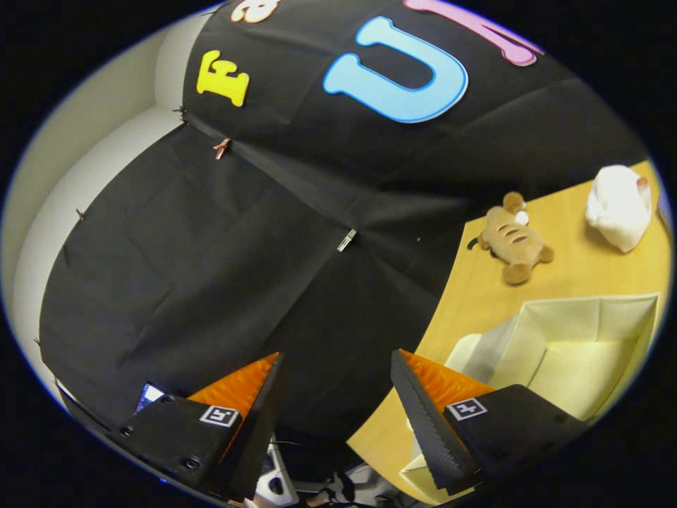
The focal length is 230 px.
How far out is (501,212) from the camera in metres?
0.440

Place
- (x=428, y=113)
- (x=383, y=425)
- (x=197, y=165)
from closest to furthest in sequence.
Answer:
(x=383, y=425), (x=428, y=113), (x=197, y=165)

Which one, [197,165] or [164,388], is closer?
[164,388]

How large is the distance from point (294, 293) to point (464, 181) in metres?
0.678

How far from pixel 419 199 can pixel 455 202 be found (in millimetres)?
127

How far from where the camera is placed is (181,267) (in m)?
0.671

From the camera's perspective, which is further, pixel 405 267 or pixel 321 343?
pixel 405 267

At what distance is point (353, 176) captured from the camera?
2.557 ft

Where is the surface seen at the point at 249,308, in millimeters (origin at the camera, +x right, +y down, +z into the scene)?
(-292, 203, 699)

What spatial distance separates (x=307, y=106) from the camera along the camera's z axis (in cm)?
57.8

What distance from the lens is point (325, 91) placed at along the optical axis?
1.643 ft

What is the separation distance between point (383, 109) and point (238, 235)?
0.663 m

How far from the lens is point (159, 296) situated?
1.982 feet

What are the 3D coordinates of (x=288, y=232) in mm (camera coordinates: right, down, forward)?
(-187, -93, 842)

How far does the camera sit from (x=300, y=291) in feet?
2.540

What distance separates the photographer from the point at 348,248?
891 mm

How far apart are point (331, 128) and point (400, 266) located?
0.641m

